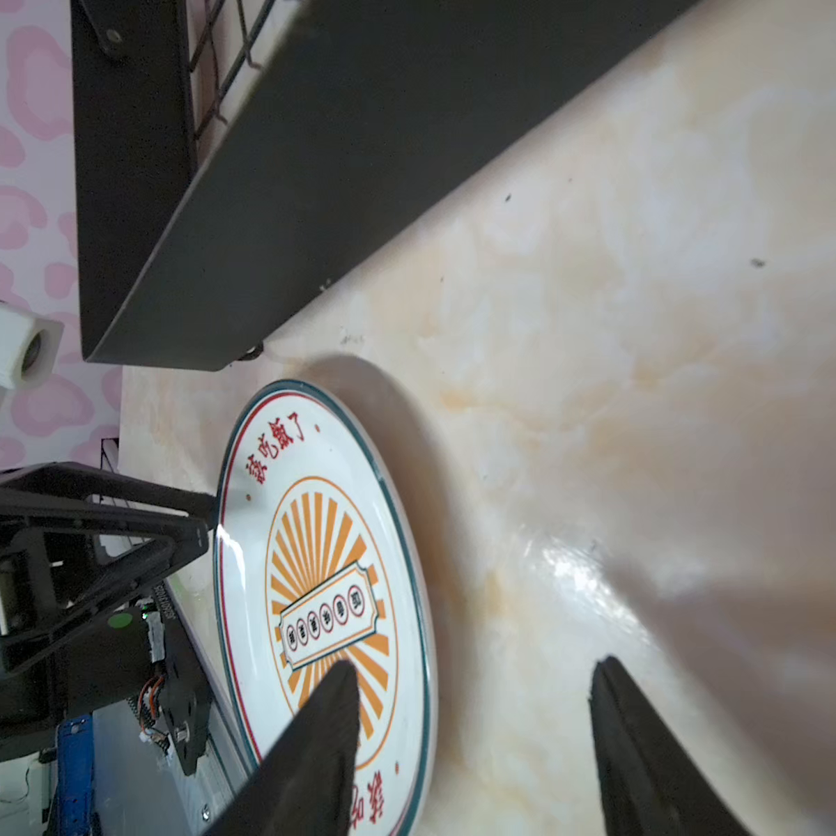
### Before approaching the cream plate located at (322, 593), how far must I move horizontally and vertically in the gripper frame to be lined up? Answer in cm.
left: 6.7, down: 7.2

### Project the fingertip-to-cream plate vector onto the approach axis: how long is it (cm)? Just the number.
9.3

